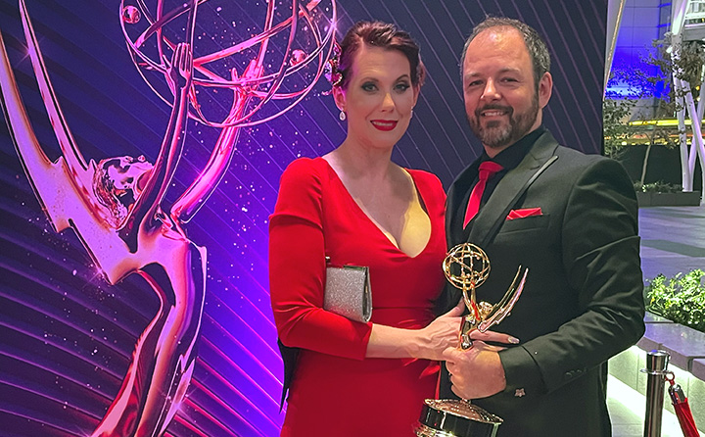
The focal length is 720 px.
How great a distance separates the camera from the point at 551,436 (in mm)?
1600

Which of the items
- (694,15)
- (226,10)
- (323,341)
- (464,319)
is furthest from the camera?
(694,15)

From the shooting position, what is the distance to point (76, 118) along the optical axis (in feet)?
9.62

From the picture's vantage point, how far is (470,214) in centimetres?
171

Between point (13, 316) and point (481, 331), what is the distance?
2.29 m

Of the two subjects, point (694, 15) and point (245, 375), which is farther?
point (694, 15)

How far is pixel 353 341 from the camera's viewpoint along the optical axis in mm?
1902

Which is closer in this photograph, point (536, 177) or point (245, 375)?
point (536, 177)

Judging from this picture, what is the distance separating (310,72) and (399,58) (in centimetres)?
96

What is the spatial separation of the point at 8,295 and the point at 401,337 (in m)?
1.90

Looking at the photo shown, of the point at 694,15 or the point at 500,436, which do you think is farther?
the point at 694,15

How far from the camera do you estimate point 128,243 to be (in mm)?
2994

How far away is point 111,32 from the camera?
2895 millimetres

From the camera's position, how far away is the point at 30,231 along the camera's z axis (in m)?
2.96

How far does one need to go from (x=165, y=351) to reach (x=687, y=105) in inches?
552

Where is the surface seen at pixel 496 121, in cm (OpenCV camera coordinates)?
(33, -22, 166)

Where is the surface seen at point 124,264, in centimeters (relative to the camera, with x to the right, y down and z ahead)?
(-95, 19, 300)

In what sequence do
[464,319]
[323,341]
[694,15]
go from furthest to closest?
[694,15] > [323,341] > [464,319]

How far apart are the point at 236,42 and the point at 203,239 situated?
2.70ft

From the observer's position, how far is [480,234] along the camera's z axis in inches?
63.4

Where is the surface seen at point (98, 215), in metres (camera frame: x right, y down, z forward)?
(-1.05, -0.01, 2.98)

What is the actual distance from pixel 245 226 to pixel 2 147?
40.6 inches

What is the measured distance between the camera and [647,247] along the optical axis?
10.9 metres
